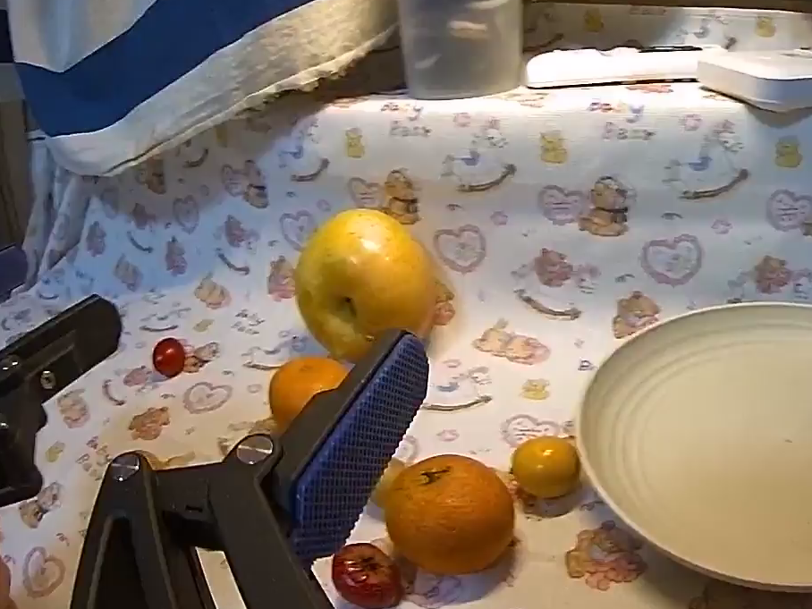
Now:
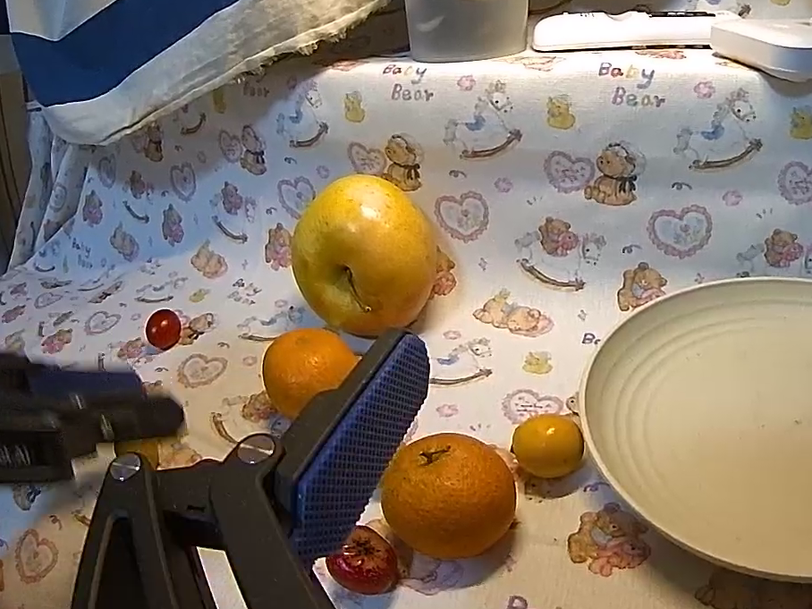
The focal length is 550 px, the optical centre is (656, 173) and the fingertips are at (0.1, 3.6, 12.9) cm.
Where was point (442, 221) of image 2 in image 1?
[440, 253]
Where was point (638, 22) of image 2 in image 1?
[627, 58]
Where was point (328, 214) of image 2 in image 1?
[330, 246]
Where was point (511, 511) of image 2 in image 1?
[511, 529]
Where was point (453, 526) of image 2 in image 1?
[454, 542]
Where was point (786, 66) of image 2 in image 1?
[770, 97]
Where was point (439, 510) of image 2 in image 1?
[440, 526]
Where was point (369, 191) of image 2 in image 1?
[370, 224]
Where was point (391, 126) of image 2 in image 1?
[390, 161]
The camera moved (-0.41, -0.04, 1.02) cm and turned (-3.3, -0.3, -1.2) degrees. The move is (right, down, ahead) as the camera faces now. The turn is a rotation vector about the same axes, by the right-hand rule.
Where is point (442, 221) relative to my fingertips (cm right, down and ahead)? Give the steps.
Match in image 1: (440, 253)
Lens distortion: small
Without the rotation = (440, 253) rotated by (3.3, 0.3, 1.2) degrees = (443, 216)
Parallax in y = 216 - 221 = -5 px, too small to triangulate
Depth by eye ≈ 32.3 cm
Right of the camera ≈ -13.4 cm
Down from the camera ≈ 3.0 cm
Offset = (right, down, depth) - fingertips = (-13.4, 3.0, 32.3) - (0.1, 3.6, 12.9) = (-13.5, -0.6, 19.4) cm
Between the fingers? no
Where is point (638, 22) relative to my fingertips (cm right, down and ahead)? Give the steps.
Match in image 1: (627, 58)
Lens distortion: small
Without the rotation = (627, 58) rotated by (3.3, 0.3, 1.2) degrees = (632, 24)
Parallax in x = 632 - 638 = -6 px, too small to triangulate
Depth by eye ≈ 33.9 cm
Right of the camera ≈ -1.1 cm
Down from the camera ≈ -9.5 cm
Offset = (right, down, depth) - fingertips = (-1.1, -9.5, 33.9) - (0.1, 3.6, 12.9) = (-1.2, -13.1, 21.0) cm
Between the fingers? no
